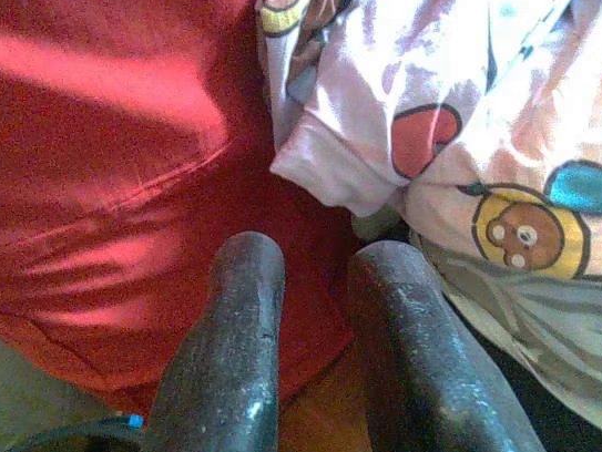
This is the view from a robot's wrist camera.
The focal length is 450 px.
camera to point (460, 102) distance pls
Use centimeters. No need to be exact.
Seen from the camera, point (460, 102) lies at a depth of 32 cm.
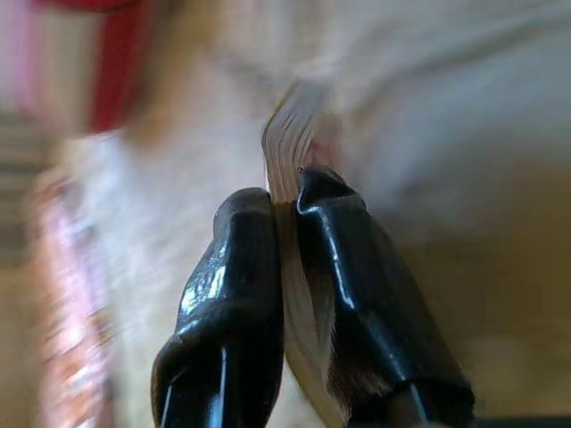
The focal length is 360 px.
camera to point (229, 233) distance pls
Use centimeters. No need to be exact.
Seen from the camera, point (229, 233) lies at a depth of 7 cm.
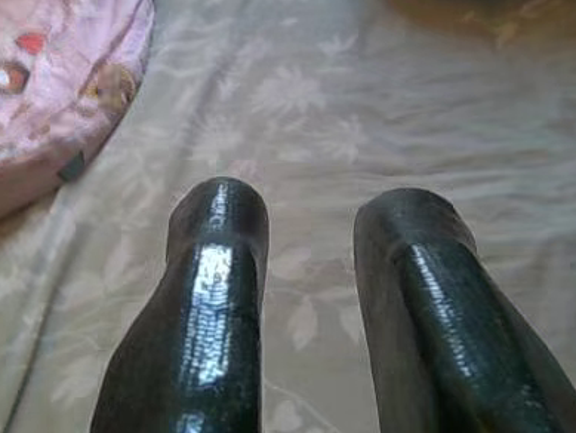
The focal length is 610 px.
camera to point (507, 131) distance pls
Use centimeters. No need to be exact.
Seen from the camera, point (507, 131) lies at a depth of 53 cm.
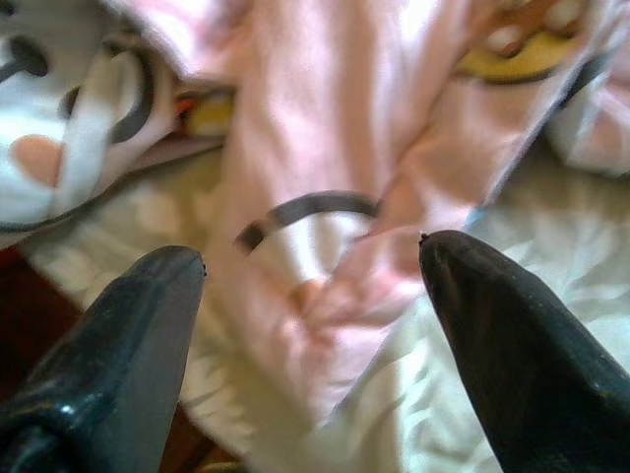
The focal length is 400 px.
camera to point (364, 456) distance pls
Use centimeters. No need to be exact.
Seen from the camera, point (364, 456) lies at a depth of 25 cm.
